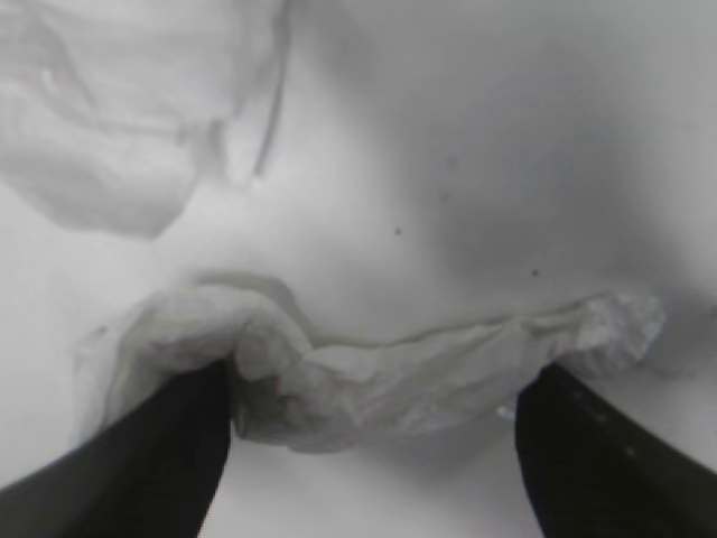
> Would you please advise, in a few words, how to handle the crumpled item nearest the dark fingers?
Grip it gently to avoid tearing.
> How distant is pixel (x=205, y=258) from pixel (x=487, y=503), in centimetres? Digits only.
9.1
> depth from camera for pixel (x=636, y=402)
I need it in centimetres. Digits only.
12.4
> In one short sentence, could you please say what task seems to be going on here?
A gripper seems to be picking up crumpled, tissue-like scraps from a pale surface.
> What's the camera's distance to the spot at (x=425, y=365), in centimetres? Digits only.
11.2
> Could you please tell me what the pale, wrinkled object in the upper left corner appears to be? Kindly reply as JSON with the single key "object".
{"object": "crumpled piece of thin white paper or tissue-like material"}
